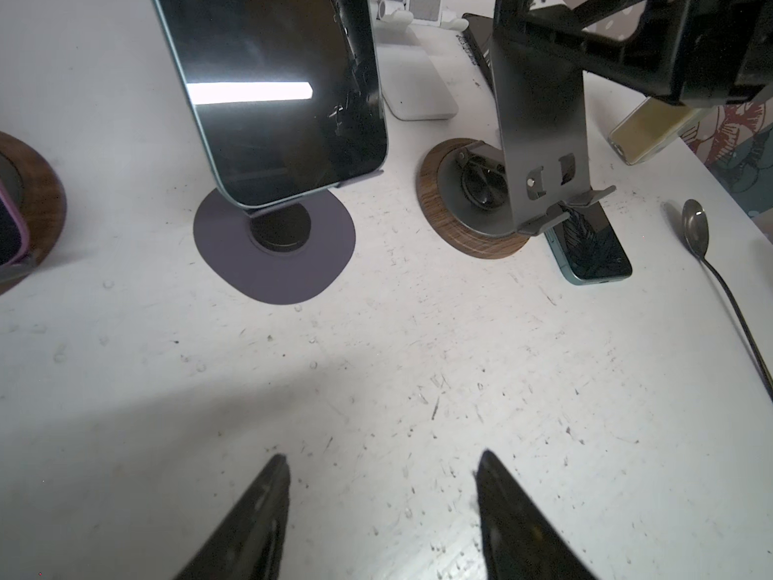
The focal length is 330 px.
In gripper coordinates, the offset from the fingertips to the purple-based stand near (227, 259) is 80 mm left, 17 mm up and 96 mm forward.
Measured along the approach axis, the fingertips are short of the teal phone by 182 mm.
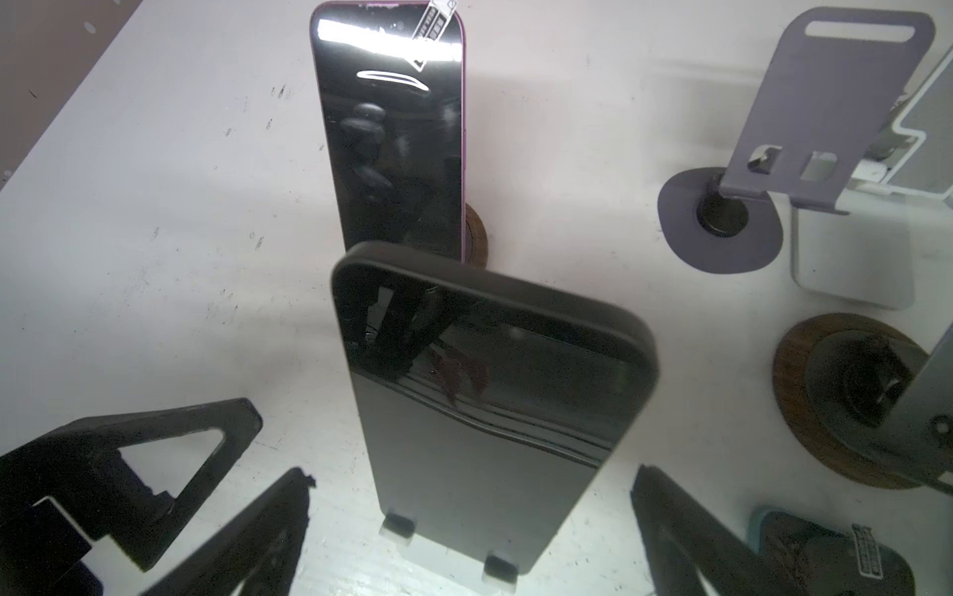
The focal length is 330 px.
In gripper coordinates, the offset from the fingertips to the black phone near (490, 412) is 4 mm right, 25 mm up and 1 mm forward.
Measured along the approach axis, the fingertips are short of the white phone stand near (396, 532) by 31 mm.
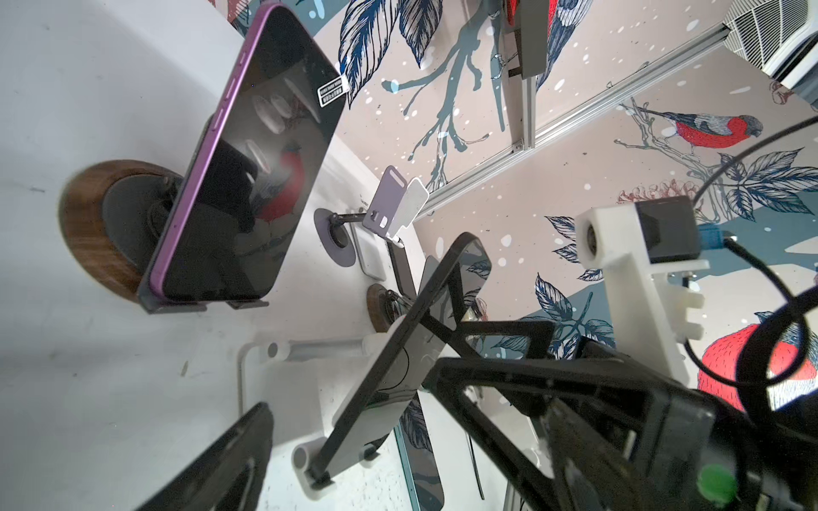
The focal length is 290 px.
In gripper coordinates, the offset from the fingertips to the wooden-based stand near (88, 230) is 156 mm left, 33 mm up and 67 mm forward.
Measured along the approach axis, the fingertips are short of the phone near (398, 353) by 47 mm.
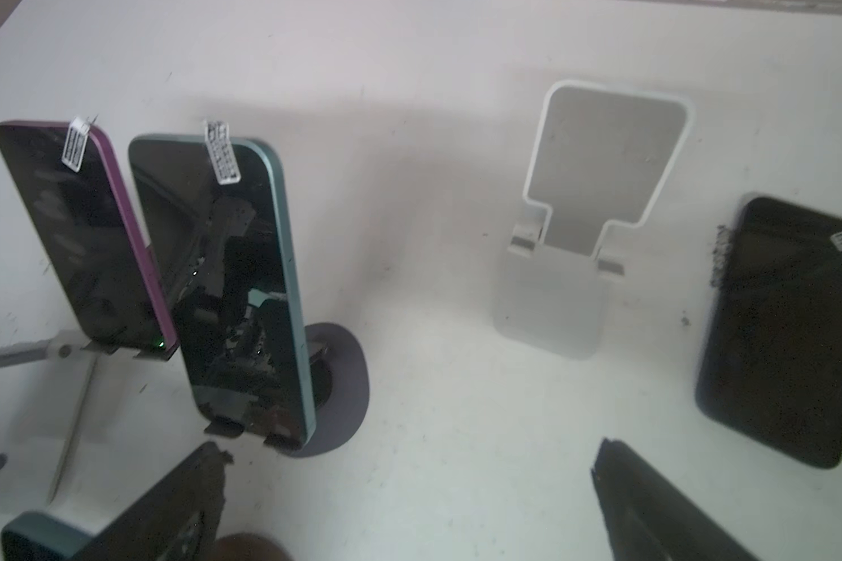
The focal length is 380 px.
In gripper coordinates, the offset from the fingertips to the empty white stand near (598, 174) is 96 mm right, 30 mm up and 131 mm forward.
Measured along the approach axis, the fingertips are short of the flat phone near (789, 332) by 126 mm.
